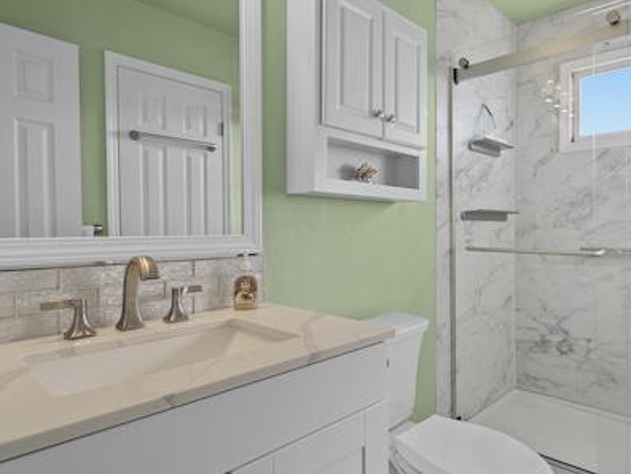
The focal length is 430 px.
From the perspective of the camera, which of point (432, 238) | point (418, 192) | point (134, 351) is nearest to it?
point (134, 351)

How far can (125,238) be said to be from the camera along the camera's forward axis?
1.19 meters

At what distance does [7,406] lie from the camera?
2.27ft

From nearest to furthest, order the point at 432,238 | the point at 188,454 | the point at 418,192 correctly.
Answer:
the point at 188,454 < the point at 418,192 < the point at 432,238

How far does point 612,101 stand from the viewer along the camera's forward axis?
1.80 metres

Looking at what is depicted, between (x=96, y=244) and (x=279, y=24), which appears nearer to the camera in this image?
(x=96, y=244)

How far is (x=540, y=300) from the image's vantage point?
2.32 meters

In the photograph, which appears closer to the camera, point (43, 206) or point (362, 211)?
point (43, 206)

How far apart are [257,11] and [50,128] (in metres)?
0.70

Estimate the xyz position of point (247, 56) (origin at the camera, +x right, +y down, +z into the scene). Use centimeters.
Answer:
(-20, -57, 139)

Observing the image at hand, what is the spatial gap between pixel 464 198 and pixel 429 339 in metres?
0.76

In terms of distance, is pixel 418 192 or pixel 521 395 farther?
pixel 521 395

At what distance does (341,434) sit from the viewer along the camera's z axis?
929 millimetres

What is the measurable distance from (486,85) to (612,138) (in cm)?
68

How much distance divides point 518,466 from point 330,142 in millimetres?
1208

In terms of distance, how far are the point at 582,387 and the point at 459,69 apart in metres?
1.82

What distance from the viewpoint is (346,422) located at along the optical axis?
3.09ft

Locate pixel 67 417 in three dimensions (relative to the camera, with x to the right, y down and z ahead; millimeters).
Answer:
(-312, 231, 635)

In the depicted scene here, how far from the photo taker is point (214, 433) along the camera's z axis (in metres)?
0.75

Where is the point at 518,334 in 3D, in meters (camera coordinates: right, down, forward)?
(1.21, 0.57, 2.44)

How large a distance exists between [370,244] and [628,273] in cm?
131

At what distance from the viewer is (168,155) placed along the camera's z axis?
49.8 inches

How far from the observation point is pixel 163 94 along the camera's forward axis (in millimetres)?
1259
